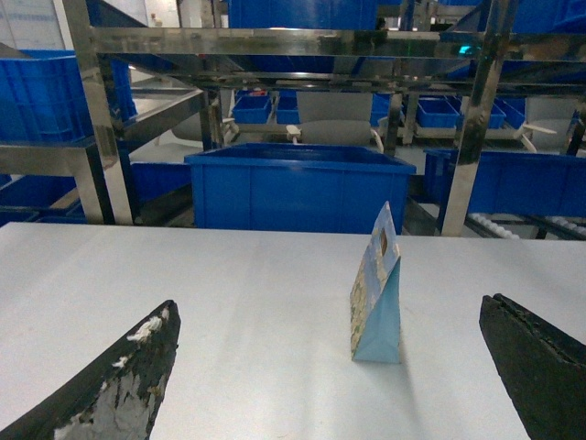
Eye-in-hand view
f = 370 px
which one is more distant point 505,205 or the table at 229,302
point 505,205
